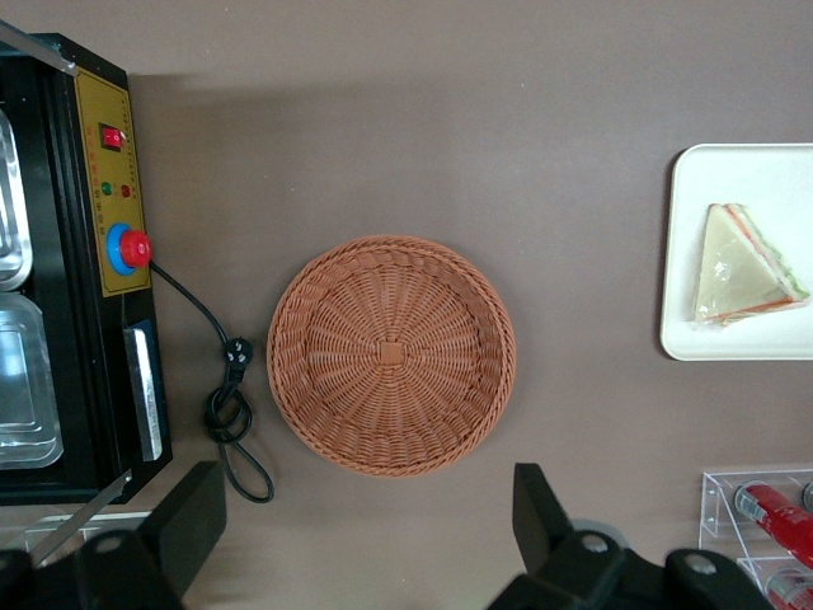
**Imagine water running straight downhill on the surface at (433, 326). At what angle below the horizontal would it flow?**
0°

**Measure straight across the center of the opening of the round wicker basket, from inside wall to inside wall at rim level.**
27.5 cm

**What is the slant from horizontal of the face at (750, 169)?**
1°

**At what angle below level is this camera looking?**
82°

